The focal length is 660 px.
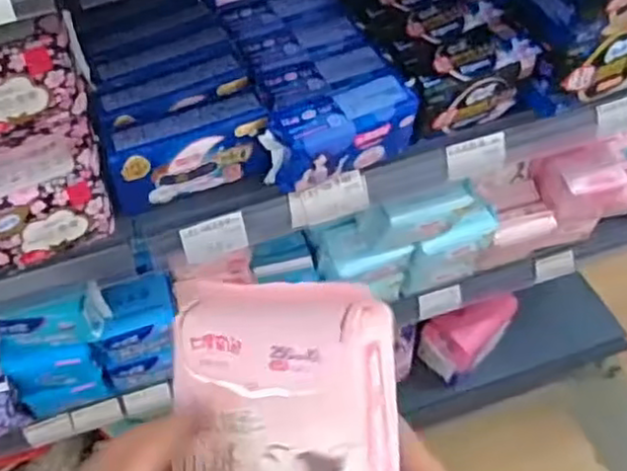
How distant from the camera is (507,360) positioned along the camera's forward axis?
1601mm

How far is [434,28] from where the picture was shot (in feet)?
2.426

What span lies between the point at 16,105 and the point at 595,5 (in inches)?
21.81

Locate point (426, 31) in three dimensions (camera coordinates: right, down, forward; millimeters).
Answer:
(121, -227, 735)

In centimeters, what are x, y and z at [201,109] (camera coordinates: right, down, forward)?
(-11.6, -13.1, 66.2)

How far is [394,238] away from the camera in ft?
2.804

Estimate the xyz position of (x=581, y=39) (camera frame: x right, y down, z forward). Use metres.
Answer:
(0.255, -0.194, 0.679)

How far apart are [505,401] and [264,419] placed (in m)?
1.403

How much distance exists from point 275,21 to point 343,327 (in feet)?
1.774

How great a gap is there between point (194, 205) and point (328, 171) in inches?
6.04

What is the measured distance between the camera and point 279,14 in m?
0.763

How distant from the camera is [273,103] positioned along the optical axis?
0.669 metres

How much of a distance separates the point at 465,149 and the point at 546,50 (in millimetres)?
133

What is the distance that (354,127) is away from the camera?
662 millimetres

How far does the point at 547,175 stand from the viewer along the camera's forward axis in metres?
0.996

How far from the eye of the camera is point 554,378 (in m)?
1.582

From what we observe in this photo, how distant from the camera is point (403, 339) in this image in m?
1.304
